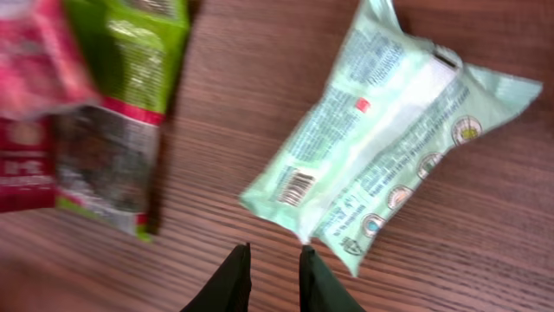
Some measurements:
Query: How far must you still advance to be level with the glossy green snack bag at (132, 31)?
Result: Approx. 0.119 meters.
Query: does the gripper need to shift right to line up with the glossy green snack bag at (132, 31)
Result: no
